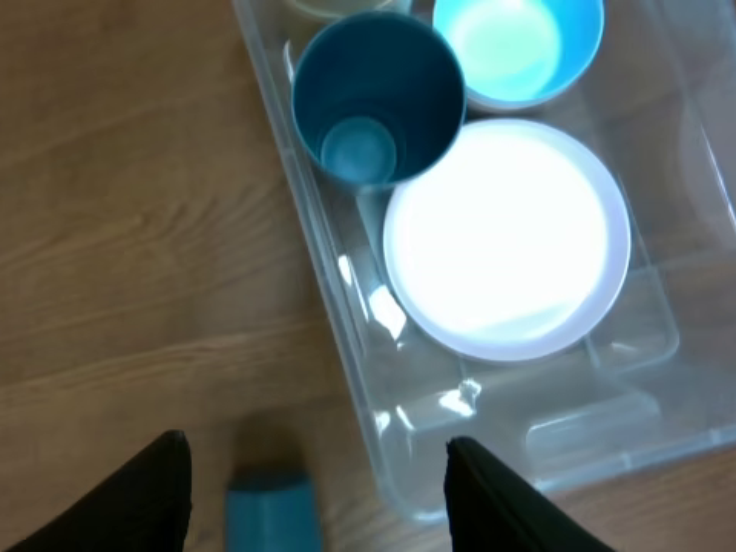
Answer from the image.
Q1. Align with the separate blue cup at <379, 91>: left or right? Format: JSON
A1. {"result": "right"}

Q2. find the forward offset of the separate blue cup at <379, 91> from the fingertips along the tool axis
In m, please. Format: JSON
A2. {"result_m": 0.307}

